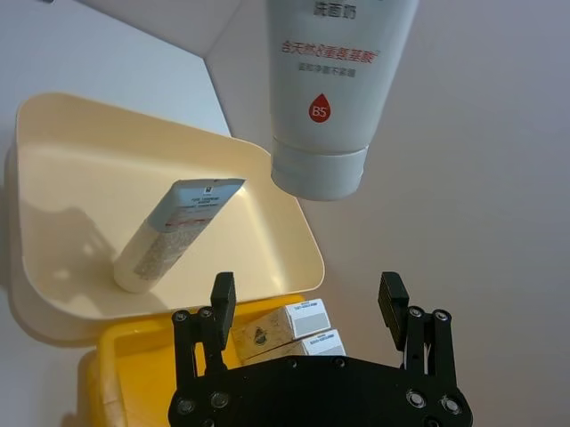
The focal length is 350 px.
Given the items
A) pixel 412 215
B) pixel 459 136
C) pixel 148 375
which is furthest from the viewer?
pixel 412 215

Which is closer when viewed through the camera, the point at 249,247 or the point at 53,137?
the point at 53,137

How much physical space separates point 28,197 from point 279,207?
320 millimetres

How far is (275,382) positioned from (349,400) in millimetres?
24

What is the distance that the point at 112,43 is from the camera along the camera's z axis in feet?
1.940

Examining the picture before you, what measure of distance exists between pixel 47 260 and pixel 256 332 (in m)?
0.222

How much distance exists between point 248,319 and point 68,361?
17.3cm

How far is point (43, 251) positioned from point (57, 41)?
0.356 metres

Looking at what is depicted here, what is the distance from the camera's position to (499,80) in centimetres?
35.8

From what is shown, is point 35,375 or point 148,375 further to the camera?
point 148,375

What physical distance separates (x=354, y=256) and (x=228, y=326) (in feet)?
1.078

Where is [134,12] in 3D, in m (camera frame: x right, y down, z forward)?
(-0.283, -0.374, 0.644)

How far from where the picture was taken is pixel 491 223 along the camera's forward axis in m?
0.353

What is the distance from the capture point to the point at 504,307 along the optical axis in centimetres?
33.8

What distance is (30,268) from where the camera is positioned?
1.057 ft

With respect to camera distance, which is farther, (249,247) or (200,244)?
(249,247)

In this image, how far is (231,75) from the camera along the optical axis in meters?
0.685

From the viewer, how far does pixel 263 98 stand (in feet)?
2.013

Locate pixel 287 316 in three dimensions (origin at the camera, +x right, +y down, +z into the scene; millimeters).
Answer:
(1, 105, 357)

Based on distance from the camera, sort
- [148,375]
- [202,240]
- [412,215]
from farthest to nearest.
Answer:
[202,240] → [412,215] → [148,375]

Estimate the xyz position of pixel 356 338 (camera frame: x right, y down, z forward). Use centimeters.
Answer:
(9.0, 16.1, 44.8)

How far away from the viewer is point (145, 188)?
462mm

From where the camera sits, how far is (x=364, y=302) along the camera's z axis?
0.445m
